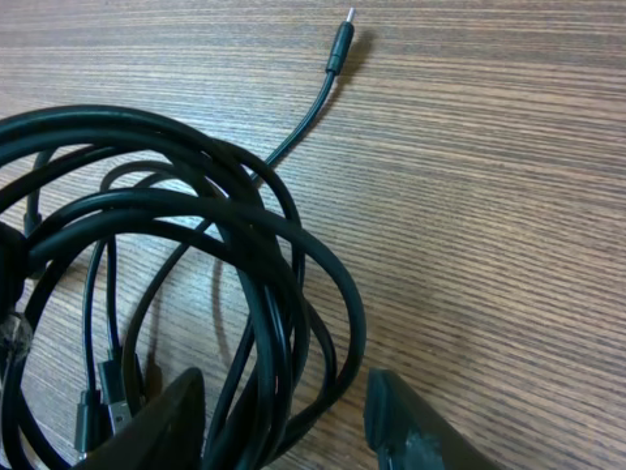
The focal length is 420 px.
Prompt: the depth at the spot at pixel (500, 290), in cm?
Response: 13.8

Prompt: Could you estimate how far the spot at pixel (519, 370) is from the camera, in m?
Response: 0.129

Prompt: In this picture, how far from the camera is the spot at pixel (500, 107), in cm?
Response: 15.9

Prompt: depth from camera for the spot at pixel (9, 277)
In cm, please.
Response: 7.5

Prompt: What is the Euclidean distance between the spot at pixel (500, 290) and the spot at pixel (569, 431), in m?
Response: 0.042

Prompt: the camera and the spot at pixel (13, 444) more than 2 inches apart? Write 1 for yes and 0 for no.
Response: 1

